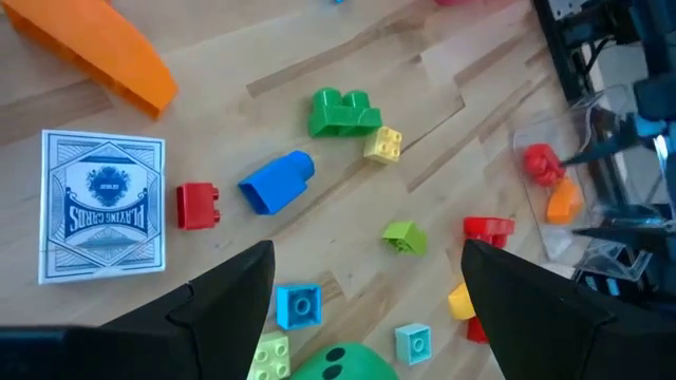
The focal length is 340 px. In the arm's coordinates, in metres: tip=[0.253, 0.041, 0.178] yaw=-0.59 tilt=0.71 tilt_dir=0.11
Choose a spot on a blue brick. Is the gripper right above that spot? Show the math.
Blue brick: pixel (299, 297)
Going straight down, the gripper lands at: (221, 234)
Gap right in the picture ≈ 0.059 m
Gap up in the picture ≈ -0.053 m
Picture right, in the arm's axes = (cos(yaw), sin(yaw)) = (cos(-0.59), sin(-0.59)) = (0.831, -0.556)
Picture up, in the arm's axes = (-sin(yaw), cos(yaw)) = (0.556, 0.831)
Move = gap right × picture right + gap up × picture up = 0.059 × (0.831, -0.556) + (-0.053) × (0.556, 0.831) = (0.020, -0.077) m
Goal = tip + move = (0.253, 0.041) + (0.020, -0.077) = (0.273, -0.036) m
Length of the move = √(0.020² + (-0.077)²) = 0.080 m
Lined up (within 0.02 m)? 0.080 ≥ 0.02, so no
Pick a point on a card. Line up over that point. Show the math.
Card: pixel (101, 201)
Going straight down, the gripper lands at: (221, 234)
Gap right in the picture ≈ -0.079 m
Gap up in the picture ≈ 0.023 m
Picture right, in the arm's axes = (cos(yaw), sin(yaw)) = (cos(-0.59), sin(-0.59)) = (0.831, -0.556)
Picture up, in the arm's axes = (-sin(yaw), cos(yaw)) = (0.556, 0.831)
Move = gap right × picture right + gap up × picture up = -0.079 × (0.831, -0.556) + 0.023 × (0.556, 0.831) = (-0.053, 0.063) m
Goal = tip + move = (0.253, 0.041) + (-0.053, 0.063) = (0.200, 0.104) m
Length of the move = √((-0.053)² + 0.063²) = 0.082 m
Already lined up (within 0.02 m)? 0.082 ≥ 0.02, so no
